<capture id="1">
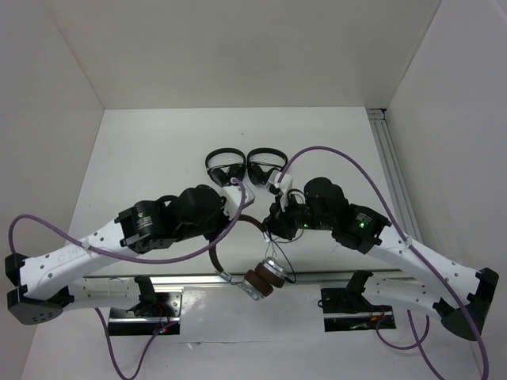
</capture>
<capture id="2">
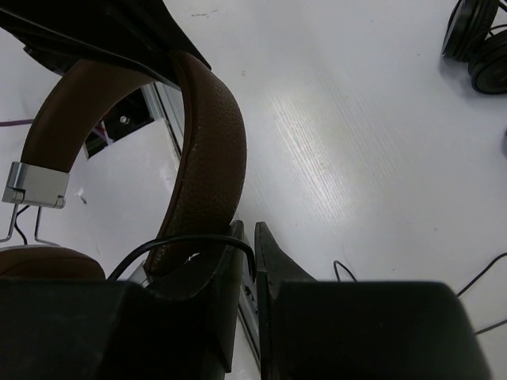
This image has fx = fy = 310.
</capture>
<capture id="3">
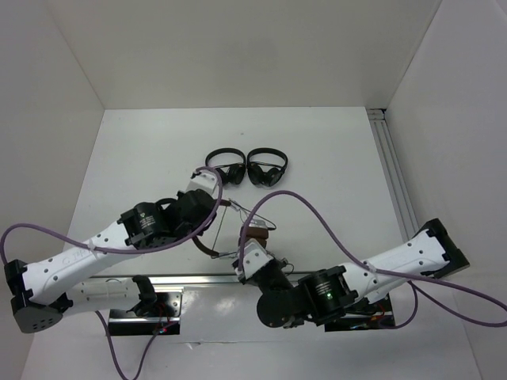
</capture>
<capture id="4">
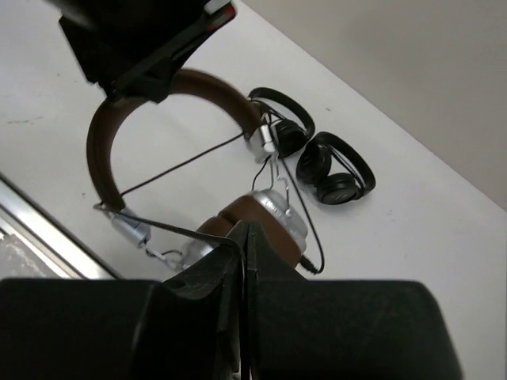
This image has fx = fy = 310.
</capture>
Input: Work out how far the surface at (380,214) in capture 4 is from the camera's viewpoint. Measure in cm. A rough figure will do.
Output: Looking through the camera, the surface at (380,214) in capture 4 is about 60 cm away.
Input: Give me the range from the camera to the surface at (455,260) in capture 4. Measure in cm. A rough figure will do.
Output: From the lens, the surface at (455,260) in capture 4 is about 62 cm away.
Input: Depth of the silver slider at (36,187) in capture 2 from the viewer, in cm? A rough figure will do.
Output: The silver slider at (36,187) in capture 2 has a depth from the camera of 19 cm.
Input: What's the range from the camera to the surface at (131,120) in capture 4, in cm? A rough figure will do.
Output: The photo places the surface at (131,120) in capture 4 at a depth of 49 cm.
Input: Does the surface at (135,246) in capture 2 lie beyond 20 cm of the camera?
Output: Yep.
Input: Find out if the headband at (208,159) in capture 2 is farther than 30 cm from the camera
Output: Nope.
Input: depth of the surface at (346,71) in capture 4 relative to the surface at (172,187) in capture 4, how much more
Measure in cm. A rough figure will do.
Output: The surface at (346,71) in capture 4 is farther from the camera than the surface at (172,187) in capture 4 by 33 cm.
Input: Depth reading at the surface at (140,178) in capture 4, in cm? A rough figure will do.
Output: The camera is separated from the surface at (140,178) in capture 4 by 45 cm.
